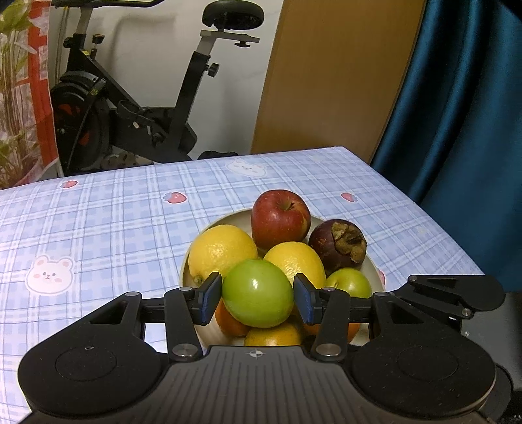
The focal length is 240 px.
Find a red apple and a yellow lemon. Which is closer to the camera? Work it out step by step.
Red apple: at (280, 219), depth ≈ 21.9 cm
Yellow lemon: at (222, 251), depth ≈ 18.2 cm
Compare the depths: 18.2 < 21.9
Answer: yellow lemon
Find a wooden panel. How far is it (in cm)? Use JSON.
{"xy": [336, 75], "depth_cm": 45.3}
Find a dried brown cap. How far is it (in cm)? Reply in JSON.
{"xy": [338, 243], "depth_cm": 21.3}
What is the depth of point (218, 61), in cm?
93.4
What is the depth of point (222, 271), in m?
0.18
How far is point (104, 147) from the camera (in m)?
0.89
